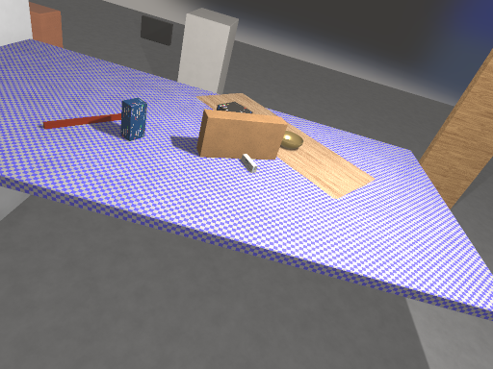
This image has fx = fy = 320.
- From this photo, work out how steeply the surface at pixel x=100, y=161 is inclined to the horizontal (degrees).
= 0
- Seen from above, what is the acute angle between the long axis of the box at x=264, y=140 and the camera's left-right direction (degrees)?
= 19
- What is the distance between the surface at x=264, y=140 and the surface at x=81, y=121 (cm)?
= 45.4
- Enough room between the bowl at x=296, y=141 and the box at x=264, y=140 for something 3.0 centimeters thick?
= Yes.
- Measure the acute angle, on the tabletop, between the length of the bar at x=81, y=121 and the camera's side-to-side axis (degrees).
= 44
